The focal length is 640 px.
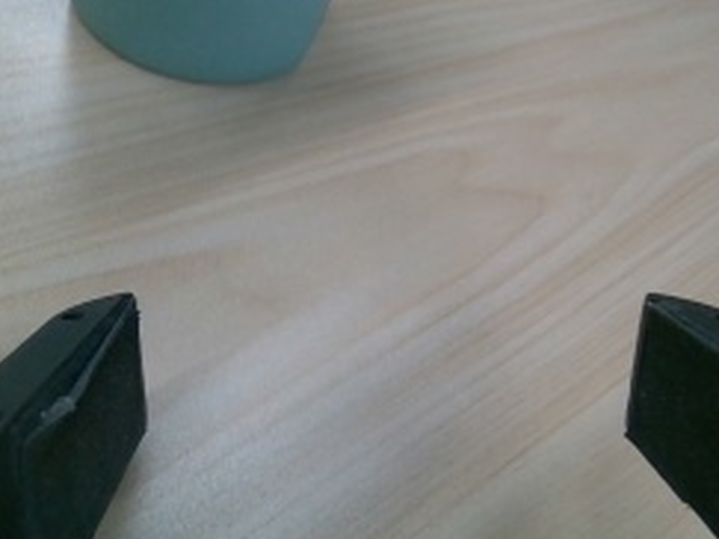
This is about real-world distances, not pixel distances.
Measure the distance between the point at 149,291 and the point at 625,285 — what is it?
11.5 cm

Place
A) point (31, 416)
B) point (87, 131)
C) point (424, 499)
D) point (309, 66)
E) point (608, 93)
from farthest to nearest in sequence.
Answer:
1. point (608, 93)
2. point (309, 66)
3. point (87, 131)
4. point (424, 499)
5. point (31, 416)

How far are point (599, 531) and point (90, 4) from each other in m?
0.162

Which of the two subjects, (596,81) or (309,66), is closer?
(309,66)

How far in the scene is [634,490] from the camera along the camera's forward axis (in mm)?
131

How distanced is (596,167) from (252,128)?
3.91 inches

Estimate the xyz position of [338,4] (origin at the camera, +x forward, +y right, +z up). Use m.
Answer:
(0.201, -0.007, 0.082)

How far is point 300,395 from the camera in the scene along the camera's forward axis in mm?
121

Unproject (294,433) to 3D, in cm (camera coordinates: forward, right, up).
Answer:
(11.6, -1.2, -3.0)

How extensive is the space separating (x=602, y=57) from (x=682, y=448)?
17.5 cm

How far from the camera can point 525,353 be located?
14.3 cm

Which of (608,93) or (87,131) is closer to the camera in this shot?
(87,131)

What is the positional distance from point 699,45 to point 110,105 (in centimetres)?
21.9

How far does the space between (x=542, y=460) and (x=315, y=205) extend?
0.242 feet

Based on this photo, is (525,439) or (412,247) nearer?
(525,439)

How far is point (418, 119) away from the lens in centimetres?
17.9

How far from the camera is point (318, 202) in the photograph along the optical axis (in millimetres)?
151

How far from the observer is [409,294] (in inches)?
5.62

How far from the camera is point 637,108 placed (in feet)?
0.705

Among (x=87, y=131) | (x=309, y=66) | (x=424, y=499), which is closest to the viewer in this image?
(x=424, y=499)

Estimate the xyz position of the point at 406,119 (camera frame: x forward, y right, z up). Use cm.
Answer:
(17.8, 1.3, 4.1)

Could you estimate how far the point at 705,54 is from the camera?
251 millimetres

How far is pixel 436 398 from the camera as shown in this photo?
130 mm
